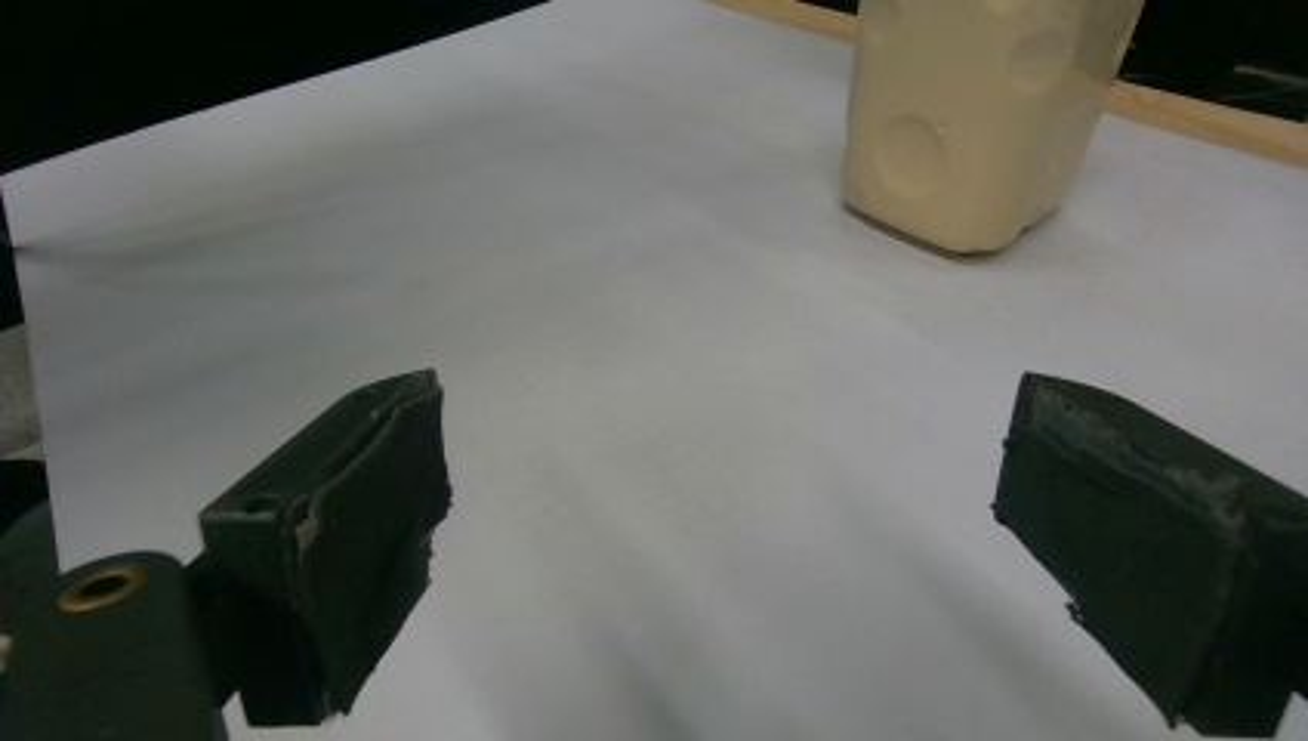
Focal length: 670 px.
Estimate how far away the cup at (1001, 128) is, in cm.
26.1
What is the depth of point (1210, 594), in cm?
6.1
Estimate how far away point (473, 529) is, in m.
0.210
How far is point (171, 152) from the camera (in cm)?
43.5
